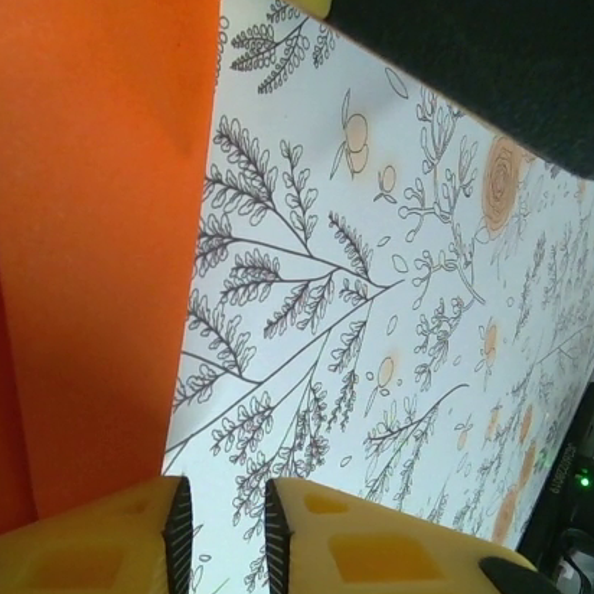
- Is the orange paper at 91,43 sitting left or right of the fingertips?
- Left.
- As seen by the hand camera, should the hand move up or down to line up on the orange paper at 91,43?
- Up.
- How far must the end effector move forward until its tips are level with the orange paper at 91,43 (millimetres)? A rough figure will do.
- Approximately 9 mm.
